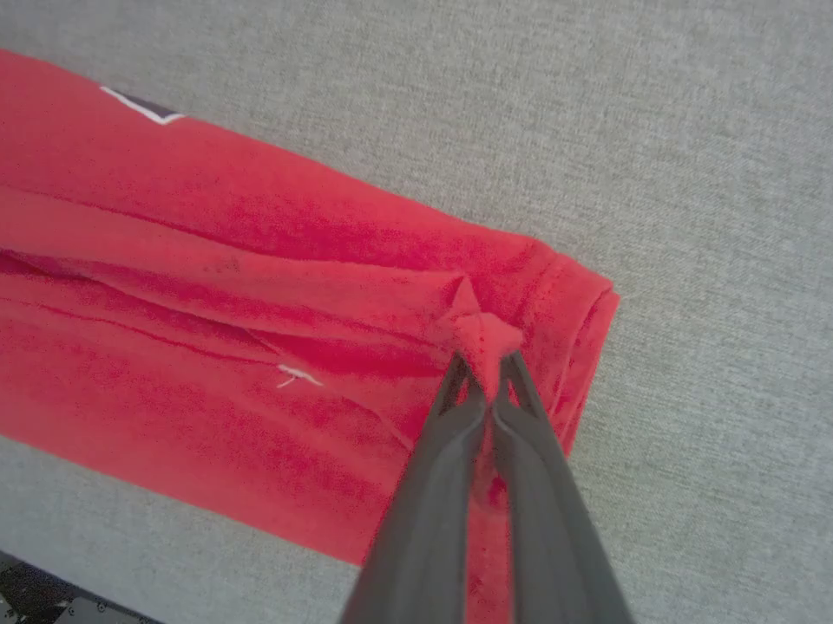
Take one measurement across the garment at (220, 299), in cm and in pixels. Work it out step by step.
Physical size ~ 12.6 cm
Endpoints: (151, 490), (276, 147)
Size in pixels = sqrt((276 - 151)**2 + (490 - 147)**2) = 365 px
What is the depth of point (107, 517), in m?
0.16
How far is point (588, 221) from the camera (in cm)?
13.5
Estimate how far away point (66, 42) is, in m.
0.15
